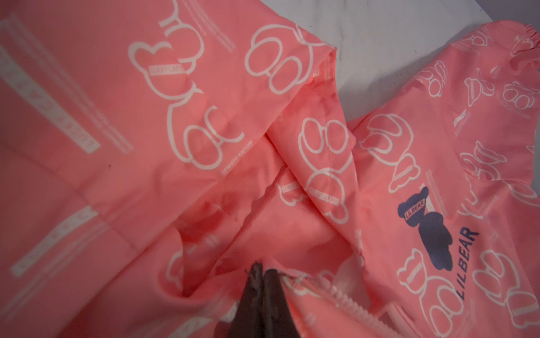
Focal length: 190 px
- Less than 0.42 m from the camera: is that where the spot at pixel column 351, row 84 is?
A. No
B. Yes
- B. Yes
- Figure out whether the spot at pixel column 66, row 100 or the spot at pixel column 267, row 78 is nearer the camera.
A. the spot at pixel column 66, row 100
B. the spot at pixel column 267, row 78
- A. the spot at pixel column 66, row 100
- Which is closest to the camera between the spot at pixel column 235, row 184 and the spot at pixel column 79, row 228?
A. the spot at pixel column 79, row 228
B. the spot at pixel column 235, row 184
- A. the spot at pixel column 79, row 228
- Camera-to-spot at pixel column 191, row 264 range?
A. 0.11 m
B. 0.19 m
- A. 0.11 m
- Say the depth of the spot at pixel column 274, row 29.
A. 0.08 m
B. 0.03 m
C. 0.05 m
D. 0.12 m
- D. 0.12 m
